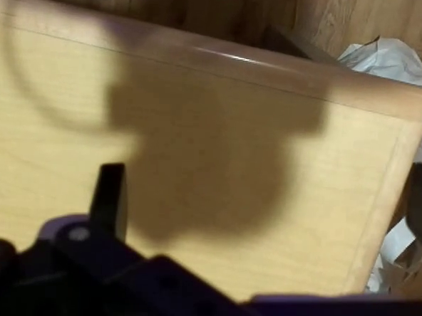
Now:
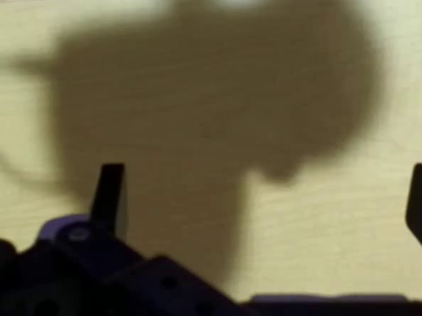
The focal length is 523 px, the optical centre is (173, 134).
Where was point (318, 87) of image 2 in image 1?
[204, 162]
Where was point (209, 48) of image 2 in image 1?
[120, 103]
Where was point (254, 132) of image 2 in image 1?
[141, 183]
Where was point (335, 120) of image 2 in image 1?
[212, 194]
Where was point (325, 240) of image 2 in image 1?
hidden
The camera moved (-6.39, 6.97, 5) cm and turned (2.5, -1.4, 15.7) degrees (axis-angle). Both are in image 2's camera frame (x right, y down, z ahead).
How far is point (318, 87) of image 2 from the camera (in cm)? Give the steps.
Match in image 1: (204, 162)
Lens distortion: small
Corrected for the turn = (204, 162) rotated by (-2.5, 1.4, -15.7) degrees = (226, 174)
Parallax in x = 226 - 318 = -92 px
Pixels from centre = 226 - 173 = 53 px
Depth = (focal length * move right - pixels from centre * move ahead) / parallax = (523 * (-6.39) - 53 * 5) / (-92) = (-3341.97 - 265) / (-92) = -3606.97 / (-92) = 39.2 cm
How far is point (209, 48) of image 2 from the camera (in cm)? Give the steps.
Match in image 1: (120, 103)
Lens distortion: small
Corrected for the turn = (120, 103) rotated by (-2.5, 1.4, -15.7) degrees = (129, 139)
Parallax in y = 139 - 48 = 91 px
Pixels from centre = 139 - 134 = 5 px
Depth = (focal length * move down - pixels from centre * move ahead) / parallax = (523 * 6.97 - 5 * 5) / 91 = (3645.31 - 25) / 91 = 3620.31 / 91 = 39.8 cm
